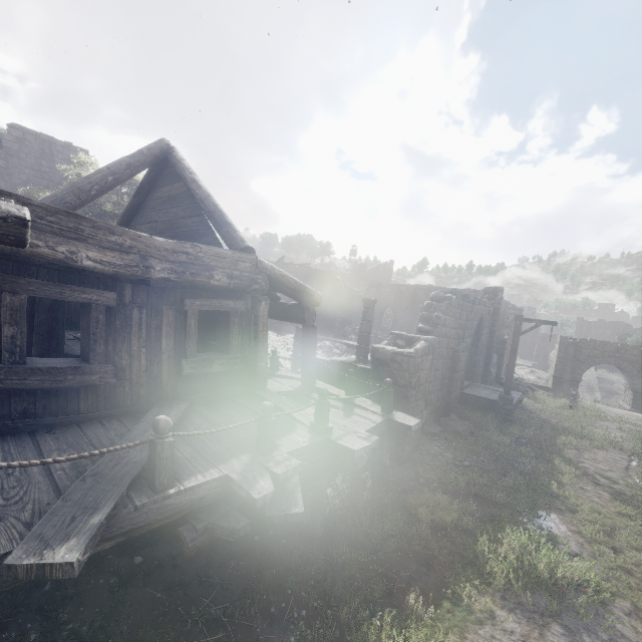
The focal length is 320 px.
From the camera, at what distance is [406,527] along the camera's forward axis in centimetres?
645

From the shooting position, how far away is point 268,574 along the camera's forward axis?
502 cm

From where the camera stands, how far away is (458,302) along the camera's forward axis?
1312 centimetres

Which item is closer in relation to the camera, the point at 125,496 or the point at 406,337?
the point at 125,496

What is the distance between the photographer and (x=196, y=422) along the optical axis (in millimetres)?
5262

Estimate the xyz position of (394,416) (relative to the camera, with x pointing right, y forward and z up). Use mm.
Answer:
(1703, 7414, -2213)

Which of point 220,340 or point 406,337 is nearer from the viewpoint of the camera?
point 220,340

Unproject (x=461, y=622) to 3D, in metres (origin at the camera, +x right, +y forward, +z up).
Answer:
(1.97, 4.49, -4.22)

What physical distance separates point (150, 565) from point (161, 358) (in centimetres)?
309

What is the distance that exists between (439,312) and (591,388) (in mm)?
39430

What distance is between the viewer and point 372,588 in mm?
4992

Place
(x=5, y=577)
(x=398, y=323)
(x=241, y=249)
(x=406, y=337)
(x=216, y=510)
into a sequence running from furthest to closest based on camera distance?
1. (x=398, y=323)
2. (x=406, y=337)
3. (x=241, y=249)
4. (x=216, y=510)
5. (x=5, y=577)

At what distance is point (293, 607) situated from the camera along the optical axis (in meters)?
4.52

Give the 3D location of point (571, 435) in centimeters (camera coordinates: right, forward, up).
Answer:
(956, 1227, -439)

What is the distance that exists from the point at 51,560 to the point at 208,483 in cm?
157

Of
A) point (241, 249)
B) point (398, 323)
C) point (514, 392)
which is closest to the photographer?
point (241, 249)

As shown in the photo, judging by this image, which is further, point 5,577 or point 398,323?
point 398,323

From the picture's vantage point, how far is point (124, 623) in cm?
390

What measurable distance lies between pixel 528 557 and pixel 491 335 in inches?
676

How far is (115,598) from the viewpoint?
4137 mm

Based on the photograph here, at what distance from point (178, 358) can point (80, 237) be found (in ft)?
7.92

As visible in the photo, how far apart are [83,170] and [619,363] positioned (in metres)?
41.8

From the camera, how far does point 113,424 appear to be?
4.85 m
